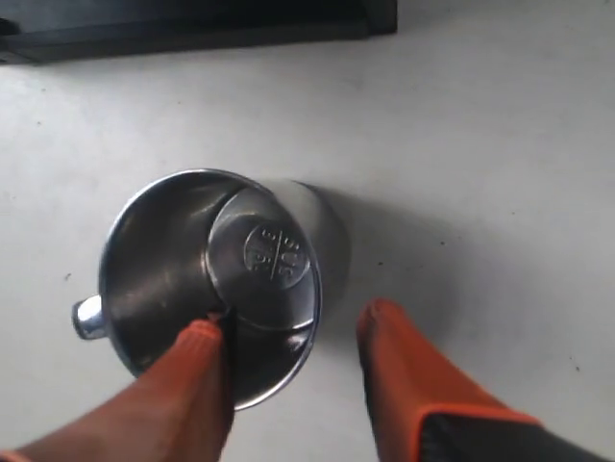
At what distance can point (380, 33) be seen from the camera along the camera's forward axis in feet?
0.708

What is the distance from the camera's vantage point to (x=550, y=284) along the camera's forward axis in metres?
0.207

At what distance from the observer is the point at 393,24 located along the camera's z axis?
0.209m

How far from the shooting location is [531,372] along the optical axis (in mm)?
211

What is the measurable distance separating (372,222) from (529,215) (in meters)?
0.068

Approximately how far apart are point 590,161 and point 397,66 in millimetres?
91

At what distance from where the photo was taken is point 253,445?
9.78 inches

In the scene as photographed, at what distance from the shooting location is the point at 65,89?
266mm

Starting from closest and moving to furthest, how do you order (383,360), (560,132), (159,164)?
1. (383,360)
2. (560,132)
3. (159,164)

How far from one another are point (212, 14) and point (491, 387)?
0.683 feet

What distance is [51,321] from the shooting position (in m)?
0.276

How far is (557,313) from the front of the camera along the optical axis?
0.207m

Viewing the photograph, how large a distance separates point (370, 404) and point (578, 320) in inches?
5.46

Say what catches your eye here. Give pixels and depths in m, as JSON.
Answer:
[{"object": "steel mug", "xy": [210, 280], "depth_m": 0.225}]

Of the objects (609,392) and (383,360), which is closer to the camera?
(383,360)

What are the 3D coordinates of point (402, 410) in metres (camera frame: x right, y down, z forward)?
(0.017, 0.035, 0.083)

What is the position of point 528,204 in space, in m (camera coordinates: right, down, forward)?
(0.097, -0.003, 0.207)

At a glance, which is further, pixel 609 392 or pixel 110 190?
pixel 110 190
